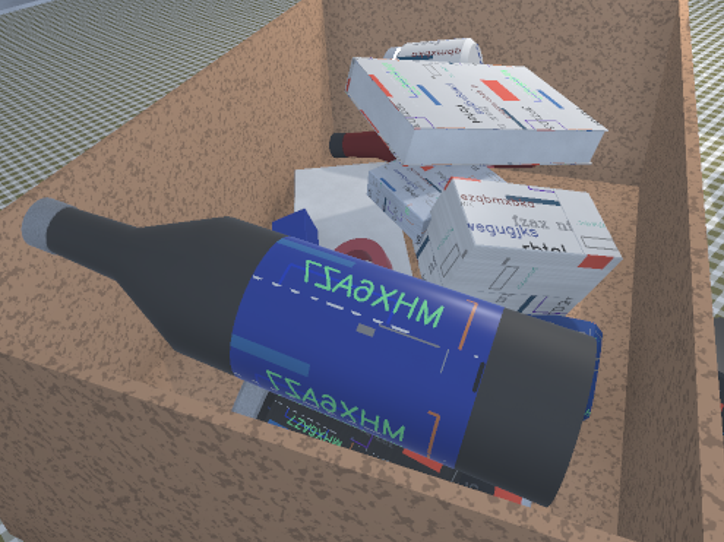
[INFO] greater camera distance (the box at 517,244, the bottle at 350,339): the box
[INFO] measured depth of the spot at 227,192: 64 cm
[INFO] d(the spot at 227,192, the bottle at 350,339): 39 cm
[INFO] the book at 470,114 observed depth: 51 cm
[INFO] sensor-to-spot at 395,262 distance: 59 cm
[INFO] the spot at 133,531 depth (from camera): 37 cm
